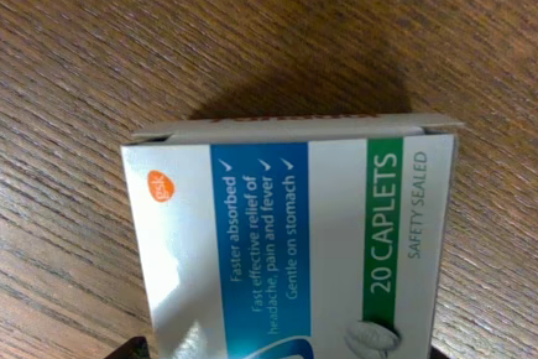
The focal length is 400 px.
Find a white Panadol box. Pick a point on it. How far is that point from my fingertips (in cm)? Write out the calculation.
Where the fingertips would meet: at (274, 357), depth ≈ 9.5 cm
White Panadol box: at (290, 203), depth ≈ 6.1 cm
Forward = object depth - fingertip depth = 6.1 - 9.5 = -3.4 cm
Right of the fingertips ≈ 0.3 cm
Down from the fingertips ≈ -3.6 cm
Straight-line distance = sqrt(forward^2 + right^2 + down^2) = sqrt((-3.4)^2 + 0.3^2 + (-3.6)^2) = 5.0 cm
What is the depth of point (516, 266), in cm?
9.5
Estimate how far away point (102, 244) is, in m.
0.099
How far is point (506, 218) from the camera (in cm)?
9.2
